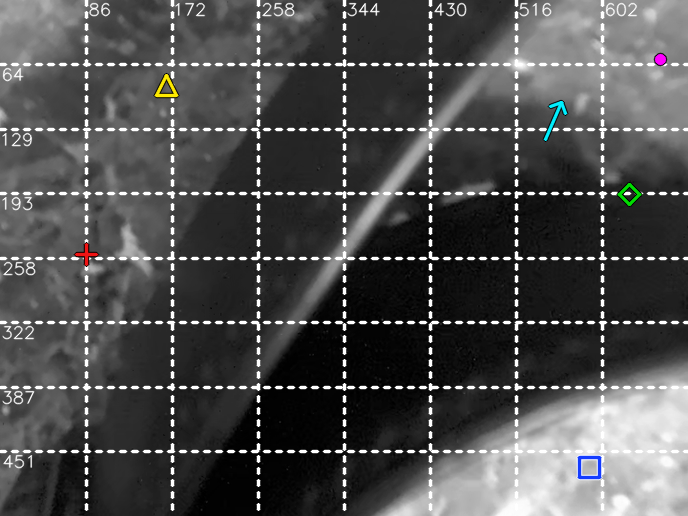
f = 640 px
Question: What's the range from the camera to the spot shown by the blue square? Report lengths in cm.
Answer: 11.9 centimetres.

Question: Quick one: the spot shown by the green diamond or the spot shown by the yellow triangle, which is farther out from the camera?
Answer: The spot shown by the green diamond.

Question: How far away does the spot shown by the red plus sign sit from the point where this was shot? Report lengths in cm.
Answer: 8.3 centimetres.

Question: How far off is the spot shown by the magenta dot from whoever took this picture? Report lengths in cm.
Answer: 9.7 centimetres.

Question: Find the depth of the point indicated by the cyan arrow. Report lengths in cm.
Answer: 9.5 centimetres.

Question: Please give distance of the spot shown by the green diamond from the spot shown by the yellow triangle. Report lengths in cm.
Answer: 6.2 centimetres.

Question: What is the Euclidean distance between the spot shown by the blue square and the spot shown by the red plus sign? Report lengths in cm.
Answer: 8.1 centimetres.

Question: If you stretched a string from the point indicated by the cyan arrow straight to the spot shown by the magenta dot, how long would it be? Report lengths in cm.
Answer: 1.3 centimetres.

